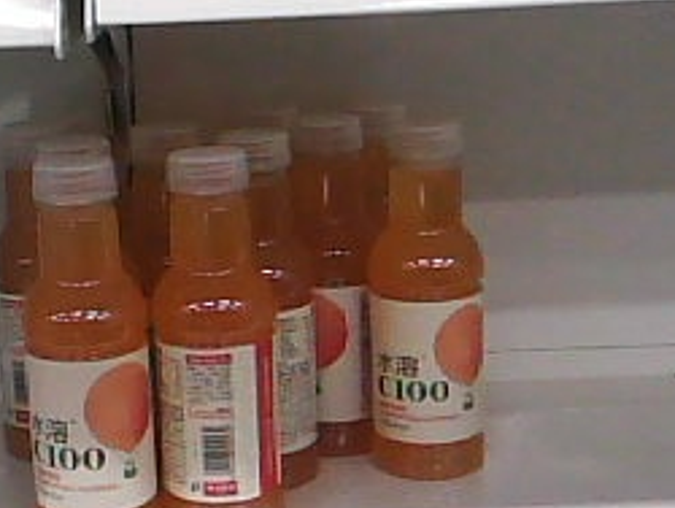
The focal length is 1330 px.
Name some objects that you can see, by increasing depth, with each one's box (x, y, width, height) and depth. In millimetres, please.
1. orange juice bottle: [122, 124, 80, 171], 680 mm
2. orange juice bottle: [219, 127, 100, 362], 701 mm
3. orange juice bottle: [370, 122, 113, 359], 717 mm
4. orange juice bottle: [292, 113, 81, 344], 748 mm
5. orange juice bottle: [348, 103, 60, 132], 759 mm

